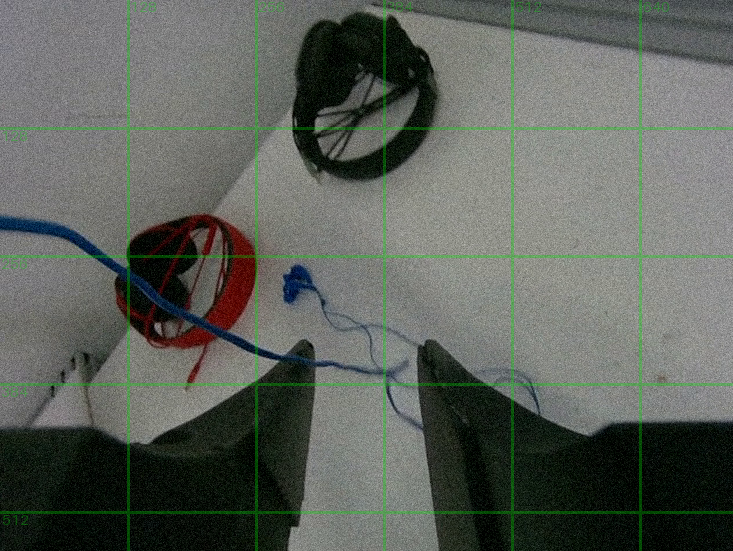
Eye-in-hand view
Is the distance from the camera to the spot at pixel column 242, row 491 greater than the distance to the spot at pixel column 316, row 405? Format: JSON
{"value": false}
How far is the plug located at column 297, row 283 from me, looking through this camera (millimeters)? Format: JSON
{"value_mm": 482}
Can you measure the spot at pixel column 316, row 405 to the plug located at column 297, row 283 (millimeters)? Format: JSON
{"value_mm": 133}
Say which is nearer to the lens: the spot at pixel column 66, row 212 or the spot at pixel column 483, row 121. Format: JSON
{"value": "spot at pixel column 483, row 121"}
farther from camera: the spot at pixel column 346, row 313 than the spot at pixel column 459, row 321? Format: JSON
{"value": true}
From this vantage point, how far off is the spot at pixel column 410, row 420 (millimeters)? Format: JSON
{"value_mm": 351}
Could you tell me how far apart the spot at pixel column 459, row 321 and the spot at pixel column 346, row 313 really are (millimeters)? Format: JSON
{"value_mm": 120}
